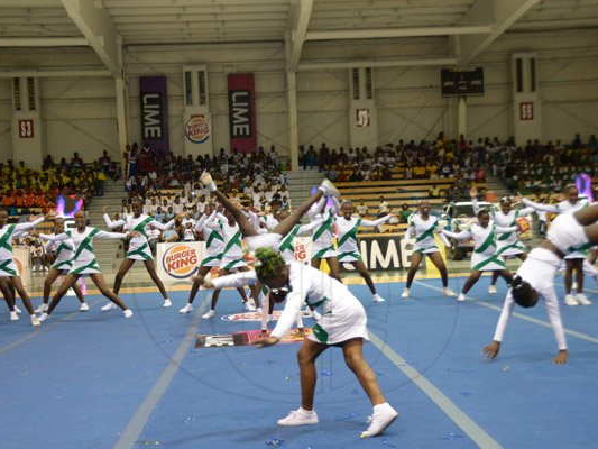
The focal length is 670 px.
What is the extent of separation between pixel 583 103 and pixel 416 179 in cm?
1021

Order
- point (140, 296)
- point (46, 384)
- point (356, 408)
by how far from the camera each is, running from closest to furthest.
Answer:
point (356, 408)
point (46, 384)
point (140, 296)

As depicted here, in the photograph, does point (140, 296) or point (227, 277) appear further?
point (140, 296)

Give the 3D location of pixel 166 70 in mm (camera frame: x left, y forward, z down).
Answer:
(6126, 30902, -7138)

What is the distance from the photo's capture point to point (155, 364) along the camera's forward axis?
7.57 metres

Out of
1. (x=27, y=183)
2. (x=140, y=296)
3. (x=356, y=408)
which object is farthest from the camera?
(x=27, y=183)

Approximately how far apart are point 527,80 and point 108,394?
29.1m

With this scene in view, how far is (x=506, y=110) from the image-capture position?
105ft

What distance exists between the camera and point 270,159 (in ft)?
96.8

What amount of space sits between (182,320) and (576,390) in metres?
6.67

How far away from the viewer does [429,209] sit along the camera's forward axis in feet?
41.8

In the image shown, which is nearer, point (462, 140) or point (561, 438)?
point (561, 438)

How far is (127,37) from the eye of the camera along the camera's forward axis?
2905 centimetres

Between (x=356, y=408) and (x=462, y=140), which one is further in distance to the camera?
(x=462, y=140)

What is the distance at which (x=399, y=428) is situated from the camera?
16.3 feet

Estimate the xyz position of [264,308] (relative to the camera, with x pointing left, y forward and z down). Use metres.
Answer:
(0.45, 8.58, 1.07)

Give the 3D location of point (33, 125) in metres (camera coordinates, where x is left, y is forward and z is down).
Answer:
(12.19, 30.57, -4.55)

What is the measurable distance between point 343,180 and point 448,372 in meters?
21.0

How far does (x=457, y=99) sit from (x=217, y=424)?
27932 mm

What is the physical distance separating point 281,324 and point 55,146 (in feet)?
96.1

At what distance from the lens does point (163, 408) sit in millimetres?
5732

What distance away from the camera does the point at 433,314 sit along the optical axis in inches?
414

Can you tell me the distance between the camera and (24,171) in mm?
28993
